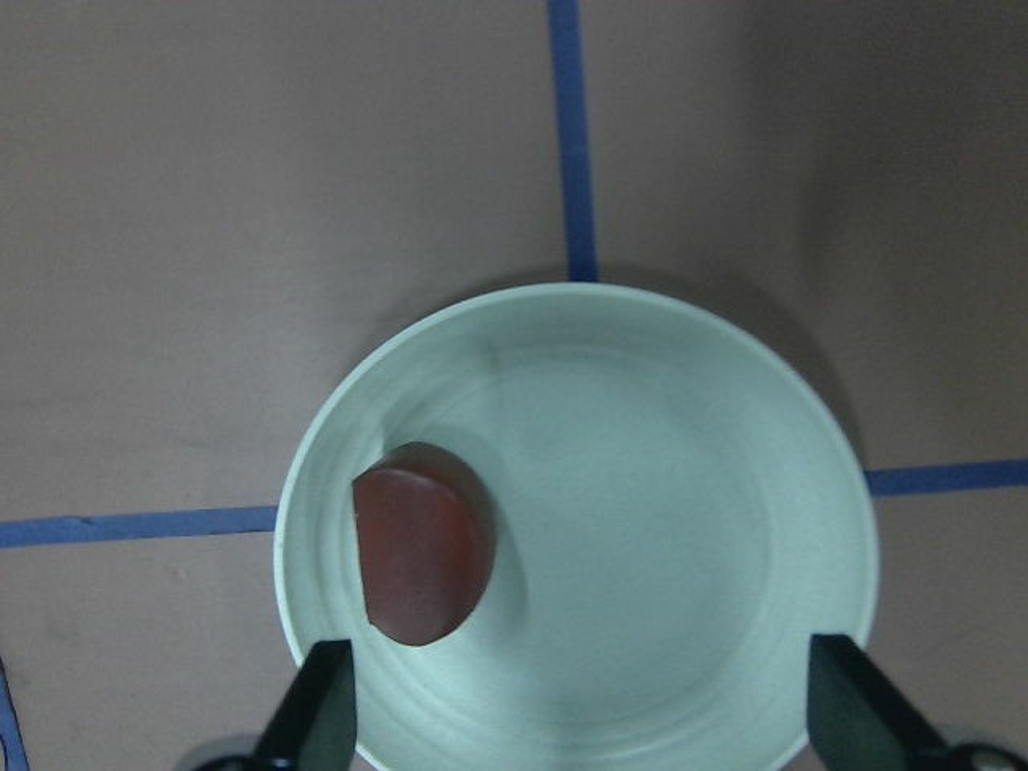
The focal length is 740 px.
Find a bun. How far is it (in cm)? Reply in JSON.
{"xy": [421, 548], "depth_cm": 22.4}
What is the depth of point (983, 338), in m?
0.246
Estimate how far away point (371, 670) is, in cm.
26.6
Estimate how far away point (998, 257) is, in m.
0.241
